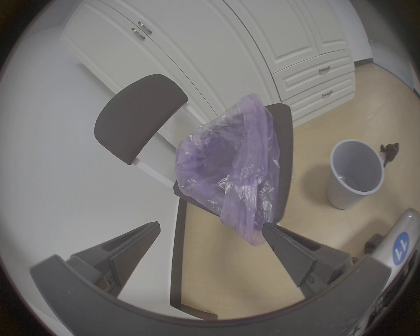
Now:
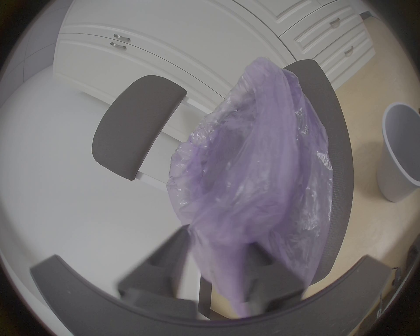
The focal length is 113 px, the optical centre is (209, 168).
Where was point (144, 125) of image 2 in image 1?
[150, 119]
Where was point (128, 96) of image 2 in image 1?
[140, 88]
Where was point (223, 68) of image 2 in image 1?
[220, 87]
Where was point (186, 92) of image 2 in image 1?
[187, 99]
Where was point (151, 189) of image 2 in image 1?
[129, 179]
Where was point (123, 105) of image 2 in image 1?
[133, 95]
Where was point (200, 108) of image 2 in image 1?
[195, 115]
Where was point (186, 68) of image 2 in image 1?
[190, 77]
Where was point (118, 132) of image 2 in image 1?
[125, 118]
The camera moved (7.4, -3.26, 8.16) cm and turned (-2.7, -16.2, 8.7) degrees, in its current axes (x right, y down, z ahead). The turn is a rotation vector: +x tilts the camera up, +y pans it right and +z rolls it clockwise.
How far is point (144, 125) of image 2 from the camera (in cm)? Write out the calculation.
In image 1: (150, 119)
Lens distortion: too large to triangulate
Depth ≈ 31.5 cm
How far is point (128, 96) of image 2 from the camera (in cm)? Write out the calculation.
In image 1: (140, 88)
Lens distortion: too large to triangulate
Depth ≈ 29.6 cm
